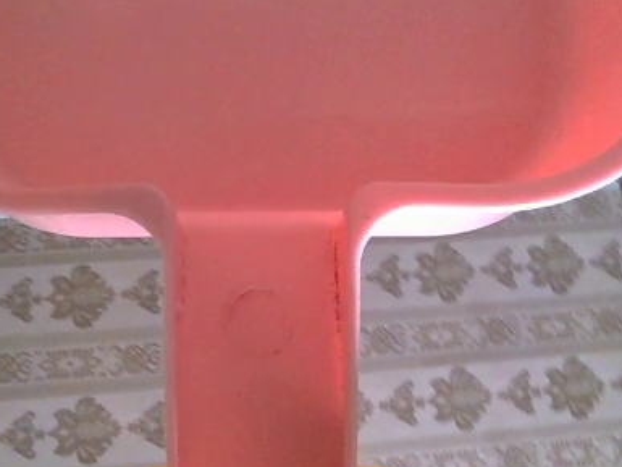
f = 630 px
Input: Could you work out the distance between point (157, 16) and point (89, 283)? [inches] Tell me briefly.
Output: approx 23.0 inches
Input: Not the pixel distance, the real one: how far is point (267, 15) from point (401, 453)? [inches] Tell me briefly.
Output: I get 24.6 inches.
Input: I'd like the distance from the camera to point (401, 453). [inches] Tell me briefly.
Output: That's 26.6 inches.
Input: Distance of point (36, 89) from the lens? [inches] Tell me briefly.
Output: It's 4.7 inches away.
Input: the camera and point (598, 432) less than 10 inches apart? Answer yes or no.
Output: No
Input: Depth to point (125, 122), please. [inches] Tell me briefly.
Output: Roughly 4.7 inches.
